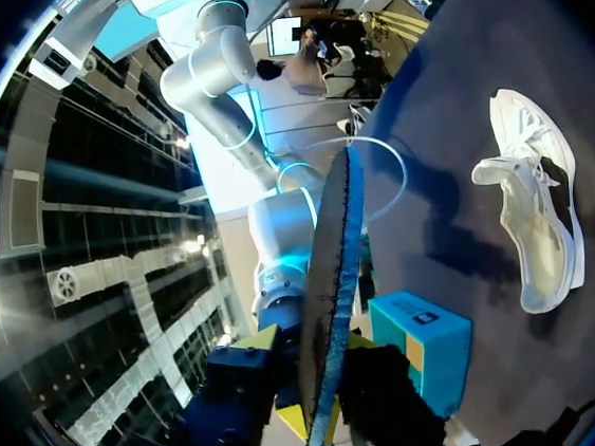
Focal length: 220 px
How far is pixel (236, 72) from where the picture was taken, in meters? I'd say 0.325 m.
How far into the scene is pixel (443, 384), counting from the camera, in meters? It's 0.326 m away.
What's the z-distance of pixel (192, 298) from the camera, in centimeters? Roughly 523.0 cm.
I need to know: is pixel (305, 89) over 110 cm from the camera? Yes.
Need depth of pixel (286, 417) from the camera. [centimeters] Estimated at 11.3 cm.
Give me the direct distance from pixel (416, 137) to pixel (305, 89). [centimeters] About 164.1 cm, straight-line.
